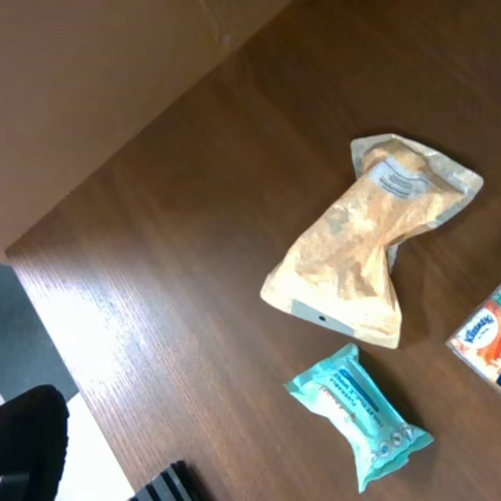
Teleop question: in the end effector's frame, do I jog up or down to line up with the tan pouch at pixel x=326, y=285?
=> In the gripper frame, the vertical direction toward the tan pouch at pixel x=326, y=285 is down.
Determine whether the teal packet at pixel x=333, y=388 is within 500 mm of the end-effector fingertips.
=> Yep.
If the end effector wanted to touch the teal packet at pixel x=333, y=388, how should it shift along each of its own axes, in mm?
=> It's 12 mm to the right, 219 mm down and 242 mm forward in the gripper's frame.
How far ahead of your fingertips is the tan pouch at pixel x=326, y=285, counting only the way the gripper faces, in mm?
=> Something like 317 mm.
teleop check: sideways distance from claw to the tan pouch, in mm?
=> It's 6 mm to the right.
